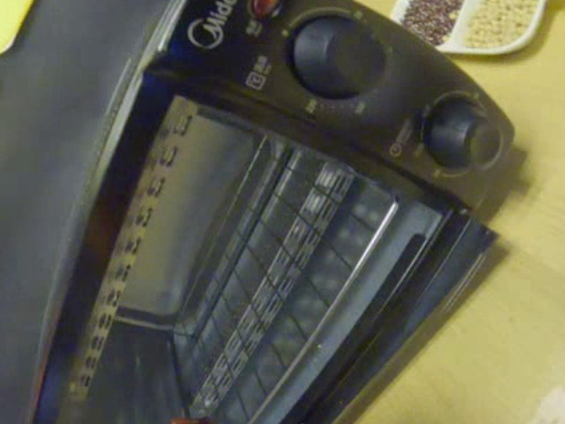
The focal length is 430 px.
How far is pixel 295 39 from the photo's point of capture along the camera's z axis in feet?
0.50

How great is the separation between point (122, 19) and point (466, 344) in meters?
0.53

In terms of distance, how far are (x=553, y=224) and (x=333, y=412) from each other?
187 mm

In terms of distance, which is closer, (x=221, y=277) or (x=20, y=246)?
(x=221, y=277)

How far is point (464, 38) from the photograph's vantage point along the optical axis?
0.930 ft

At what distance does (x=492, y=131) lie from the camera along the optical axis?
0.609ft

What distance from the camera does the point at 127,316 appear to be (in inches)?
15.60

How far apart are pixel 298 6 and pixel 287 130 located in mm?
59

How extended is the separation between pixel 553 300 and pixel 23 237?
571 mm

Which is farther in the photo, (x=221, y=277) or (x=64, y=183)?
(x=64, y=183)

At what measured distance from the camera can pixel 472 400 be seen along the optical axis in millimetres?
197

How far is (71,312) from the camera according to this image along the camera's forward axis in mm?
160

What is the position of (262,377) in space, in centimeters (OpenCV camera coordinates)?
(-1.1, 13.1, 28.0)

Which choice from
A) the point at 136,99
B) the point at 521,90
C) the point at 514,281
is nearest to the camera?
the point at 136,99

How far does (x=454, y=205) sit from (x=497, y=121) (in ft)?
0.19

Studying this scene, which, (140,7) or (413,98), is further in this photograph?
(140,7)

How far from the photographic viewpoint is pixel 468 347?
21.7cm

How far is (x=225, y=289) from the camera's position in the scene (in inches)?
14.71

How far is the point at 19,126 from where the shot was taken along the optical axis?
0.46m

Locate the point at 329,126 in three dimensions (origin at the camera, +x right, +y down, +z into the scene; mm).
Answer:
(20, -40, 171)

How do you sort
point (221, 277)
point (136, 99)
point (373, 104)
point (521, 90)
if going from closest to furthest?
point (136, 99) < point (373, 104) < point (521, 90) < point (221, 277)

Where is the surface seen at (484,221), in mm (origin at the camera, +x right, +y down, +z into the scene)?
(125, 0, 245)

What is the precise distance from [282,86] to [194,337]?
29.2 centimetres
